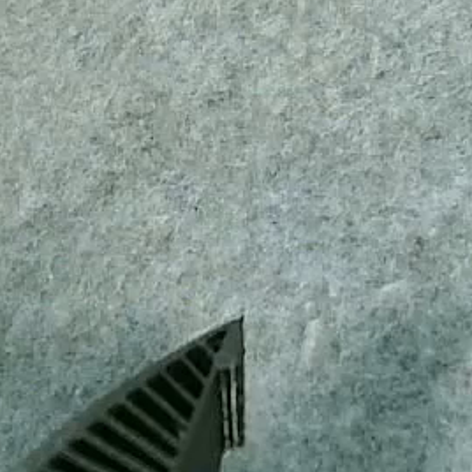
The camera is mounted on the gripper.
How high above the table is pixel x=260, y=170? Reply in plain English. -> Measured up from the table, pixel x=260, y=170 is at 0.0 cm.
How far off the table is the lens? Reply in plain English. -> The camera is 16.2 cm above the table.
